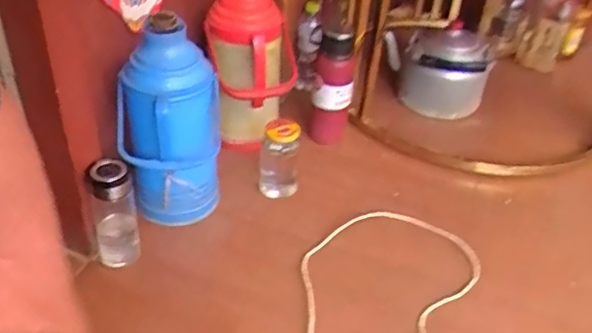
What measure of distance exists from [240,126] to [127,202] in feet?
1.122

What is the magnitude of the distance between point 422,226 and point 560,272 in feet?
0.966

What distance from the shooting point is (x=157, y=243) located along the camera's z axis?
99.0cm

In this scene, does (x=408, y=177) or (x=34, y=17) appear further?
(x=408, y=177)

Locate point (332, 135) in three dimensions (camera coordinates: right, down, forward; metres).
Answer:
(0.083, -0.071, 1.285)

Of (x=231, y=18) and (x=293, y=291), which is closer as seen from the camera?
(x=293, y=291)

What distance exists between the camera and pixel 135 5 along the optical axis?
95.8 centimetres

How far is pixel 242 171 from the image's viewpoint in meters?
1.151

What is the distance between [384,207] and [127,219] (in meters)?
0.502

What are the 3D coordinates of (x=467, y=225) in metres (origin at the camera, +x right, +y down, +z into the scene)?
(0.362, 0.124, 1.187)

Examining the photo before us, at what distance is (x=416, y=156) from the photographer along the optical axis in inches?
47.49

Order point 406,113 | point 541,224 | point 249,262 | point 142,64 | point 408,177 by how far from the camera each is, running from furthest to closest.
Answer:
point 406,113 → point 408,177 → point 541,224 → point 249,262 → point 142,64

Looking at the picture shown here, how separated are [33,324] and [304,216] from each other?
2.690ft

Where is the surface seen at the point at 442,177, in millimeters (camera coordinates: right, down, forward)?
(307, 23, 1180)

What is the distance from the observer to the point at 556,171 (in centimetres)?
127.4

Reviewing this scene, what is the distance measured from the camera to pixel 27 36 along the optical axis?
70.4cm

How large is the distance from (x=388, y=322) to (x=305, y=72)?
2.134 feet

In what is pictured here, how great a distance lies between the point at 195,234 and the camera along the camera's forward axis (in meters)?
1.018

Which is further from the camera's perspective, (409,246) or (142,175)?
(409,246)

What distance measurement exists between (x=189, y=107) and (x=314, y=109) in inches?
15.89

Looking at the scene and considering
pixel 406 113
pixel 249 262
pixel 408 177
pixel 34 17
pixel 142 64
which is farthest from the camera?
pixel 406 113

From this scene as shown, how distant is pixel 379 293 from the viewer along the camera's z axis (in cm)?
95.5

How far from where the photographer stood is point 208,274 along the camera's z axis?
938 mm
